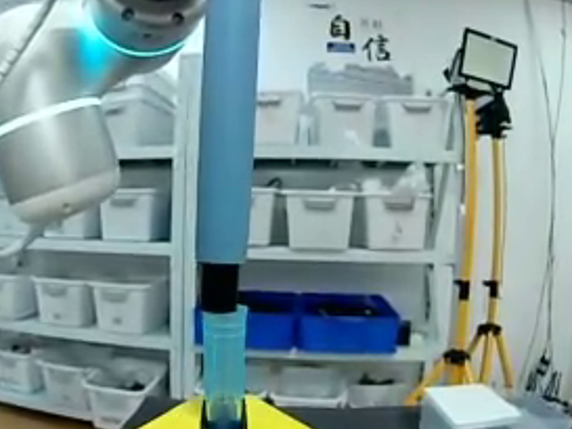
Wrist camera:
I need to know if the surface at [40, 17] is closer than 0.1 m to the camera. (yes/no)
=> no
Give the depth of the surface at [49, 264] relative to the camera. Roughly is fine.
=> ~2.3 m
What distance is the surface at [168, 78] from the camera at? Roughly is fine.
=> ~2.1 m
How far from the camera would you say the surface at [524, 243] is? Roughly is fine.
=> ~2.3 m
